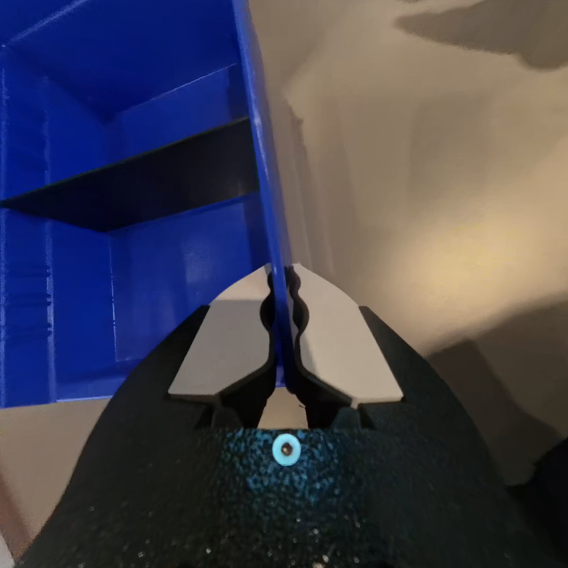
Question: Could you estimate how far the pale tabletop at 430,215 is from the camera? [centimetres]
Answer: 17.7

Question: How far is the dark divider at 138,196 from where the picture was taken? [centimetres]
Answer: 19.3

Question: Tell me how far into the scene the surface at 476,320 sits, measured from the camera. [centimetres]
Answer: 16.4

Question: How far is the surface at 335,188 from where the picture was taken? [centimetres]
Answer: 19.6

